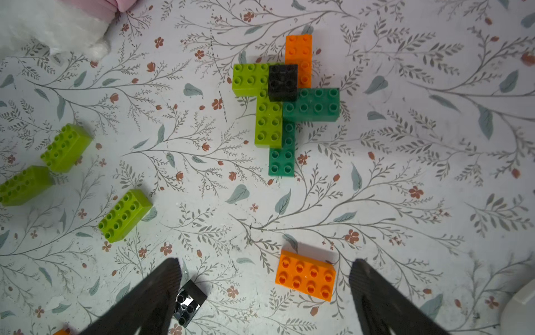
Operator: Considering only straight-line distance, is the small black lego brick at <283, 73> more than 5 in from the gripper's fingertips? True or false?
Robot: true
Operator: Based on the image, should the gripper go left or right to approach the orange brick at <305, 275>?
Robot: right
Operator: For the lime brick at <129, 211>, the stationary target, which direction must the small black lego brick at <283, 73> be moved horizontally in the image?
Robot: left
